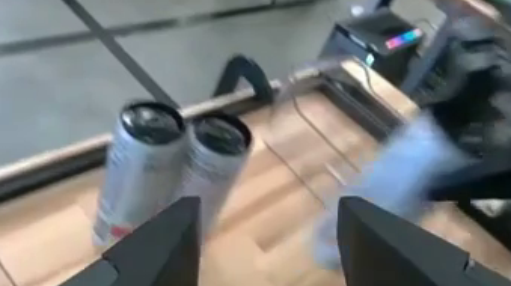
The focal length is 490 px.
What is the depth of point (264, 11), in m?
3.081
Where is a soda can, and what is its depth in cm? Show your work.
Position in the image: (220, 137)
Opposite edges: (186, 166), (234, 182)
Size in pixels = √((234 - 186)² + (182 - 166)²) = 51 px
Physical size ≈ 4.4 cm
Depth = focal length · physical size / size in pixels = 490 · 4.4 / 51 = 42.3 cm
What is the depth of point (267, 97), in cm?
73.3
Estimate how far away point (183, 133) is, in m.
0.406
